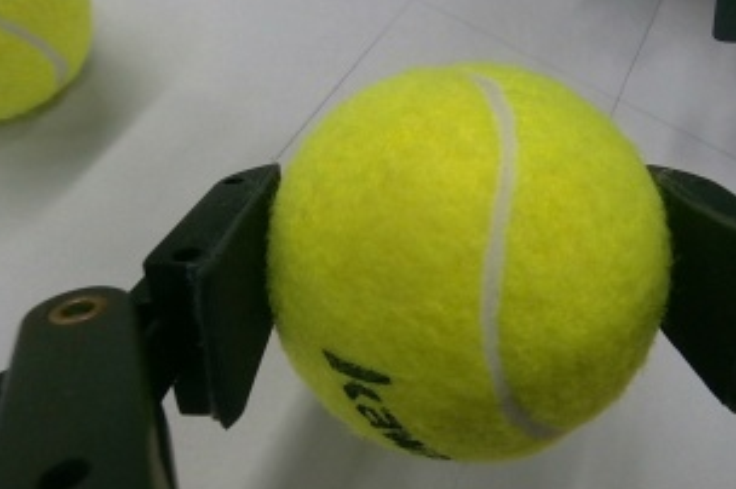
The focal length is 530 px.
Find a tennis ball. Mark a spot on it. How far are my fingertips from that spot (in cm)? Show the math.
Where the fingertips would meet: at (449, 224), depth ≈ 10.8 cm
Tennis ball: at (470, 233), depth ≈ 5.8 cm
Forward = object depth - fingertip depth = 5.8 - 10.8 = -5.0 cm
Right of the fingertips ≈ 0.0 cm
Down from the fingertips ≈ 0.3 cm
Total distance = √(forward² + right² + down²) = √((-5.0)² + 0.0² + 0.3²) = 5.0 cm
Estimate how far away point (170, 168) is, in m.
0.159
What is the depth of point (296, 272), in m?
0.067
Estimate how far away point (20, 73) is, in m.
0.133
